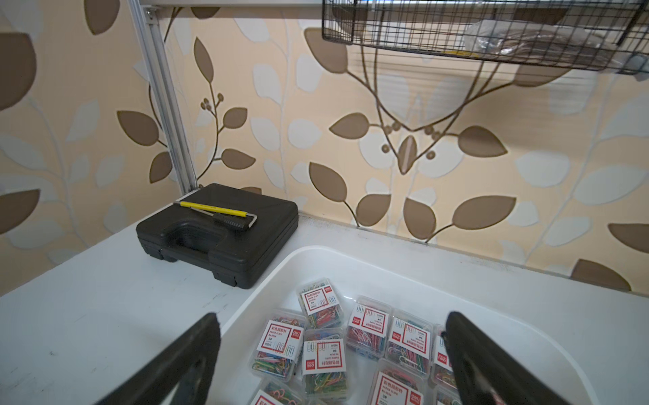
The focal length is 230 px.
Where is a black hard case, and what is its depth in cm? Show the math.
Pixel: (179, 234)
Edge pixels: (149, 217), (280, 248)
Size in pixels = √((280 − 149)² + (248 − 217)²) = 135 px
Real size ≈ 25.6 cm
Depth = focal length × real size / size in pixels = 230 × 25.6 / 135 = 43.6 cm
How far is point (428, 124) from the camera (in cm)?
42.9
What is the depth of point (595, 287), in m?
0.41
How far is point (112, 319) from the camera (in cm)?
32.9
